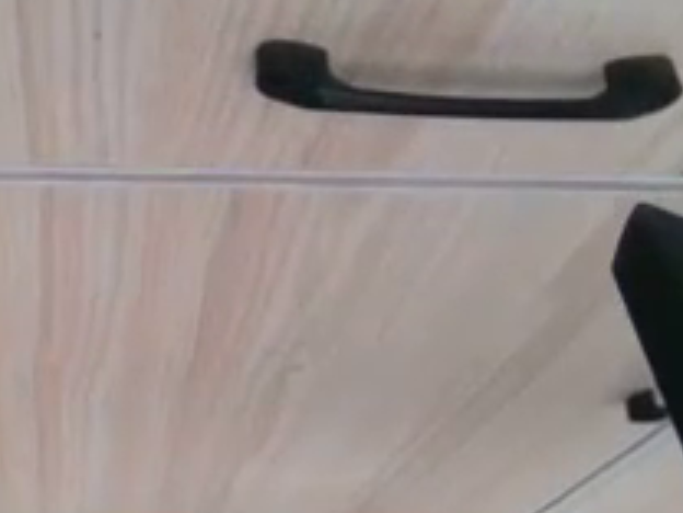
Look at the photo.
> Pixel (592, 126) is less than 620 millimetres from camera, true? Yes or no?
yes
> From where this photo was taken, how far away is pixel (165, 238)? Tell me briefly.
Seen from the camera, pixel (165, 238) lies at a depth of 385 millimetres.
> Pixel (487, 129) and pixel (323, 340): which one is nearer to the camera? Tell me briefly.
Pixel (487, 129) and pixel (323, 340) differ in depth, and the closer of them is pixel (487, 129).
